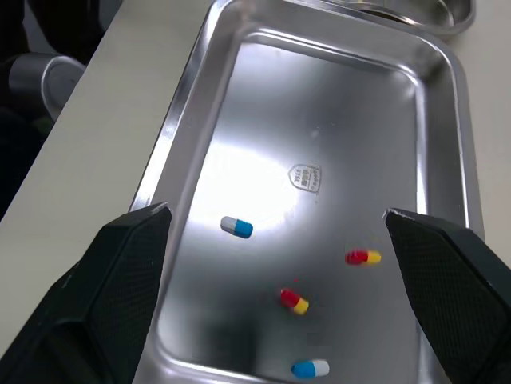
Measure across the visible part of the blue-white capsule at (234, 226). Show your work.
Actual span ≈ 2.0 cm
Opposite edges: (221, 221), (250, 232)
Span in pixels = √((250 - 221)² + (232 - 221)²) = 31 px
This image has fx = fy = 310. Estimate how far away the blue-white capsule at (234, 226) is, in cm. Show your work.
Distance = focal length × actual span / span in pixels = 310 × 2.0 / 31 = 20.0 cm
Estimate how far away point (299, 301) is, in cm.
18.2
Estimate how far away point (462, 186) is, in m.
0.210
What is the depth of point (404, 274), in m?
0.093
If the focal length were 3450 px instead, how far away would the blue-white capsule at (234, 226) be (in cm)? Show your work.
Distance = focal length × actual span / span in pixels = 3450 × 2.0 / 31 = 222.6 cm
